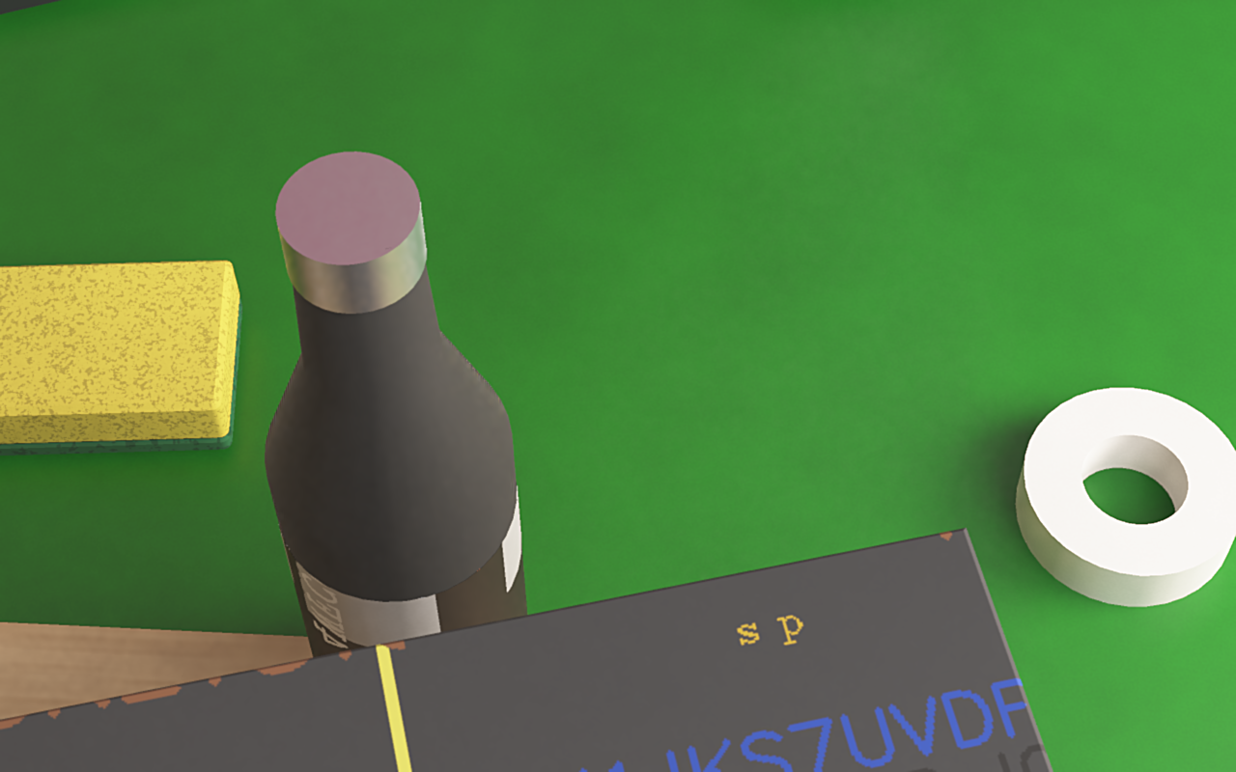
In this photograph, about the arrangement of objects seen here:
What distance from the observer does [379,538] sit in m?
0.53

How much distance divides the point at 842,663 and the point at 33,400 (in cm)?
40.3

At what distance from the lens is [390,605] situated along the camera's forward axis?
55.1 cm

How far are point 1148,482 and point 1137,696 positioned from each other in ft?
0.24

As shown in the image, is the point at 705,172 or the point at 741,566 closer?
the point at 741,566

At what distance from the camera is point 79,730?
34.6 centimetres

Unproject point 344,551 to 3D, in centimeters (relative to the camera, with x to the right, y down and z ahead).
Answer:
(-6.4, 3.9, 53.2)

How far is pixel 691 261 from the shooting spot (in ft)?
2.46

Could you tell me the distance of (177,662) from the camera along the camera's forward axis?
669mm

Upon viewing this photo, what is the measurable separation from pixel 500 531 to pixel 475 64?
0.29 meters

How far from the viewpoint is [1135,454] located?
69.9cm

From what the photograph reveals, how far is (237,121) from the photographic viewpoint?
78.7cm

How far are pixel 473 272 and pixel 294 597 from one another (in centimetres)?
13.2

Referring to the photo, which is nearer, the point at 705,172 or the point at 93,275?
the point at 93,275

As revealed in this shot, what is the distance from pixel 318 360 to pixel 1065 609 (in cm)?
28.0

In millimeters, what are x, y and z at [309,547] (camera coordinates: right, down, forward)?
(-74, 39, 540)

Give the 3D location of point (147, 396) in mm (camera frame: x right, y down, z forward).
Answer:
(-144, 3, 692)

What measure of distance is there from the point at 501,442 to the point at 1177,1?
15.33 inches

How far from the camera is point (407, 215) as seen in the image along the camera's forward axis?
46.9 centimetres

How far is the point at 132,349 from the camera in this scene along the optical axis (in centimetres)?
70.2
